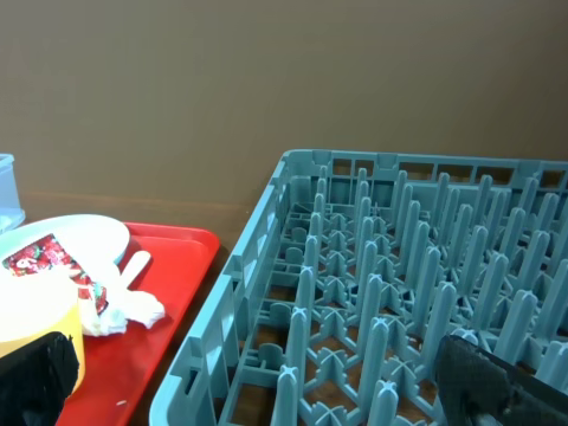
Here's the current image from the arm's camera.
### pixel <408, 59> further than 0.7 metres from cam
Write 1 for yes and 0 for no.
0

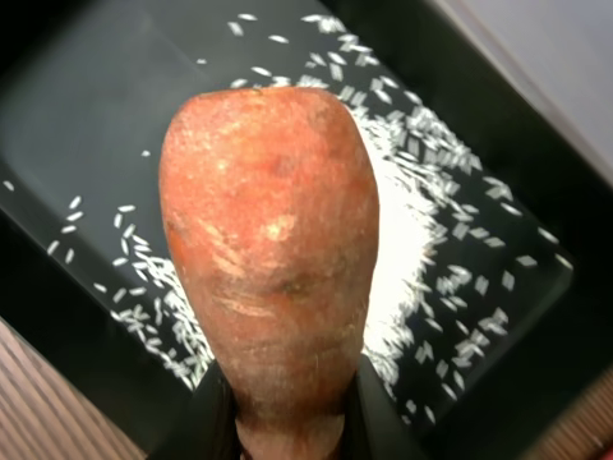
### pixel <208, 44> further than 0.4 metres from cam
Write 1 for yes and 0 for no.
0

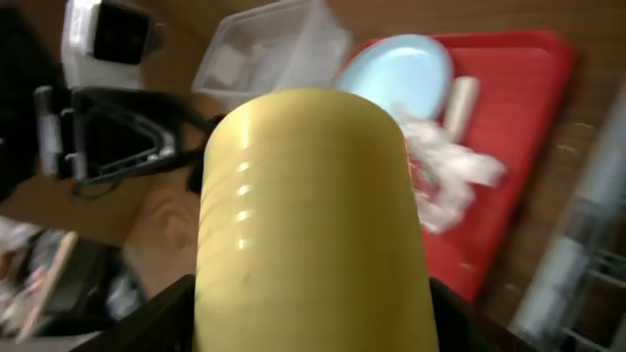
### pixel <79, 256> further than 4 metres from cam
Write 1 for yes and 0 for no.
0

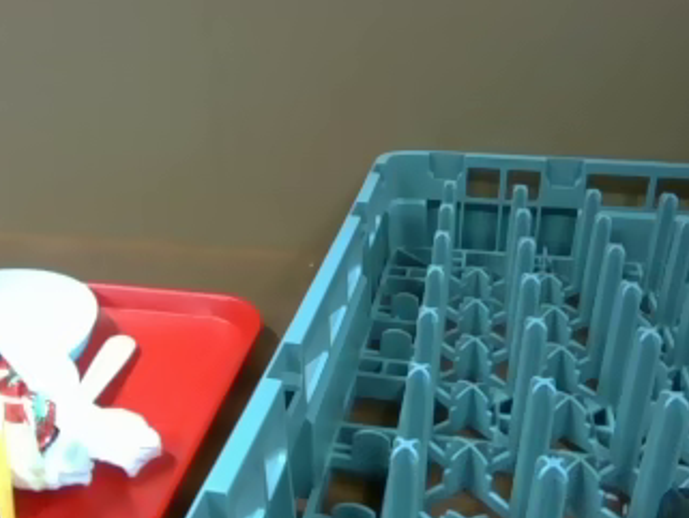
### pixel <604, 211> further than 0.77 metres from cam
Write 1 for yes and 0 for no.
0

